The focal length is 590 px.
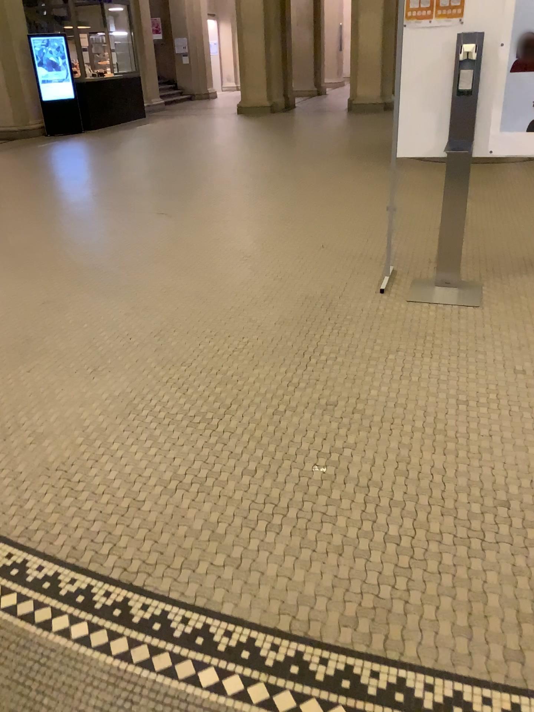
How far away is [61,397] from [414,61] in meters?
2.46

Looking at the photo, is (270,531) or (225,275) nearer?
(270,531)

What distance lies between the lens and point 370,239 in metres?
4.39

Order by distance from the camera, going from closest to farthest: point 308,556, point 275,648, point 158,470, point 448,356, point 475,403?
point 275,648, point 308,556, point 158,470, point 475,403, point 448,356

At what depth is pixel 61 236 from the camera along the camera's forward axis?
192 inches

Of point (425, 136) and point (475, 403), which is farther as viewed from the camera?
point (425, 136)

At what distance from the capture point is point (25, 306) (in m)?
3.60

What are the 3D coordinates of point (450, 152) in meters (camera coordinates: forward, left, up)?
(3.18, -1.00, 1.06)

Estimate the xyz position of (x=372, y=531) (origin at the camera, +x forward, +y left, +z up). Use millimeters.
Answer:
(1782, -323, -554)

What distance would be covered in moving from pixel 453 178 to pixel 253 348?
1475 millimetres

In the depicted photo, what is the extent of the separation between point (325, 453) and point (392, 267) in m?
2.01

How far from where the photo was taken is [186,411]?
96.1 inches

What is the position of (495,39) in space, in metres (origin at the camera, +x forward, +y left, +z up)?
(3.03, -1.18, 1.59)

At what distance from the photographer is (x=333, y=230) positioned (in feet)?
15.0

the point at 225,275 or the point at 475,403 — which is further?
the point at 225,275

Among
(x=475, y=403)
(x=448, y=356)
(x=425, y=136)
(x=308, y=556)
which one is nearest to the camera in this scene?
(x=308, y=556)

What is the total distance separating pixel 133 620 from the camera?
1540 mm

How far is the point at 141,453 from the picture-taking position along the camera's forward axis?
2.19 metres

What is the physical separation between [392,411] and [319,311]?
42.1 inches

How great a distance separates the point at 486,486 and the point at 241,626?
93cm

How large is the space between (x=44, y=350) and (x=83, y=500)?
4.17 ft

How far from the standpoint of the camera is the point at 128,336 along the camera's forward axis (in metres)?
3.13

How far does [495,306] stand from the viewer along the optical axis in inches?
128
